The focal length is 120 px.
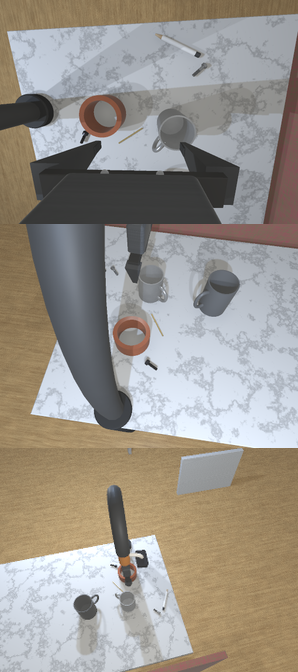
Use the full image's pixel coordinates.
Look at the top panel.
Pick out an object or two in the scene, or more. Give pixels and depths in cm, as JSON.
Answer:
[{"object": "pen", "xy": [178, 45], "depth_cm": 27.9}, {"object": "mug", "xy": [173, 130], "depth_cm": 32.0}, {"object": "bolt", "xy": [200, 69], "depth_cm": 28.7}]

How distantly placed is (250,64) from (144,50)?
0.254 meters

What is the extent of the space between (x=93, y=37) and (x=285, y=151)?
61.6 cm

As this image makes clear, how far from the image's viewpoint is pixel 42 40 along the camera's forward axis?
292mm

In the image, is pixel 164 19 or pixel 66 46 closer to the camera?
pixel 66 46

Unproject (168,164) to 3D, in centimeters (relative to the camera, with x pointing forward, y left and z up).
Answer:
(34.1, -5.4, -15.1)

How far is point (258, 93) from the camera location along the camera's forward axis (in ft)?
0.995

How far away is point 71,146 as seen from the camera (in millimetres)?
338

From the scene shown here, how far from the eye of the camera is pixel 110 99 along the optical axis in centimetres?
26.5

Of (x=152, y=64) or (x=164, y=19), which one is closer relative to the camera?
(x=152, y=64)

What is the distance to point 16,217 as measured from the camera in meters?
1.327

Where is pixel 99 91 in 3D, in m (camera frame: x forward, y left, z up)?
(0.310, 0.130, 0.052)

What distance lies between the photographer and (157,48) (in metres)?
0.290

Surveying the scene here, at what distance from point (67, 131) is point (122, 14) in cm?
103.7

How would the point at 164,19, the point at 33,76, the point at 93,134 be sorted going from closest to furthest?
the point at 93,134
the point at 33,76
the point at 164,19

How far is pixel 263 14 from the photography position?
0.946 meters

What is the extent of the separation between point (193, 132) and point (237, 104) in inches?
6.38

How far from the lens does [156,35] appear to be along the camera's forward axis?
28.0 cm
